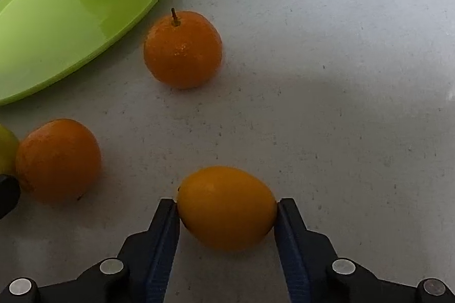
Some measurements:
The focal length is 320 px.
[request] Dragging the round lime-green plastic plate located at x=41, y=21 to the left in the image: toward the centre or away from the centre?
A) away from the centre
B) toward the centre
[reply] A)
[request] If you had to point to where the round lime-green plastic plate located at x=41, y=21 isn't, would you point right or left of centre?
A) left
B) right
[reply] B)
